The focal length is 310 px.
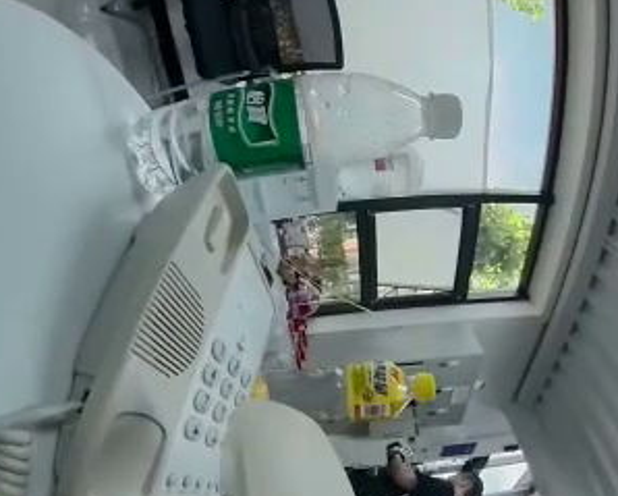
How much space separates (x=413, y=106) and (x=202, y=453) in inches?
10.82

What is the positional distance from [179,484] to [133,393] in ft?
0.259

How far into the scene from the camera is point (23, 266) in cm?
11.4

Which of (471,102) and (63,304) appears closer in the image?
(63,304)

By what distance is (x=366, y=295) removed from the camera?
271.6cm

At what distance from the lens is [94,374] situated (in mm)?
117

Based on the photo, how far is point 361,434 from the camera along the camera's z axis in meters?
2.364

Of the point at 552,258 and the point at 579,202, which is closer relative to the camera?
the point at 579,202

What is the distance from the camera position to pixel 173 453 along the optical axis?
0.464ft

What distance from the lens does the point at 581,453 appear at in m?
1.836

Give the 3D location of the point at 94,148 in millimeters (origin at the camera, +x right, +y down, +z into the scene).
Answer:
(-128, -69, 179)

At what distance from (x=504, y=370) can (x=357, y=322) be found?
166.4 centimetres

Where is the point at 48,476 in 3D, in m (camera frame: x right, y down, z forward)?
(-0.117, 0.088, 0.087)

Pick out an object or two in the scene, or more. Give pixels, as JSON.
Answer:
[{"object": "windows", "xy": [469, 38]}]

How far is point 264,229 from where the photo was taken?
86.70 inches

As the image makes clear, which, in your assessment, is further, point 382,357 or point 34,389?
point 382,357

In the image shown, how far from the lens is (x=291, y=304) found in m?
2.432

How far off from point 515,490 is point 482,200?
20.583 feet
